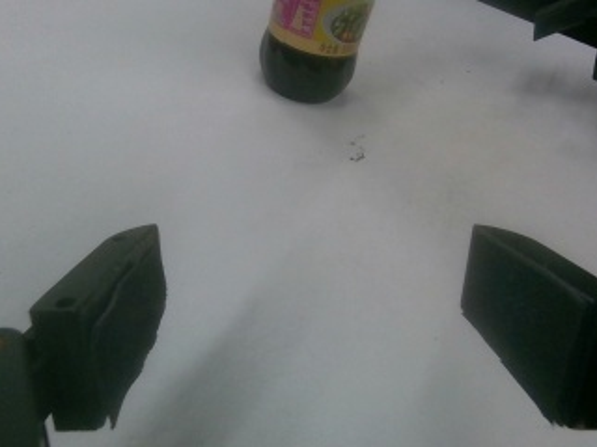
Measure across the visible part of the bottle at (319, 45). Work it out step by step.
Physical size ≈ 5.8 cm
Edge pixels: (267, 31), (355, 56)
Apparent size = sqrt((355 - 267)^2 + (56 - 31)^2) = 91 px
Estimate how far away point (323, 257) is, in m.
0.187
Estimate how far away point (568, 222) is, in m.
0.244
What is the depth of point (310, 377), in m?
0.148
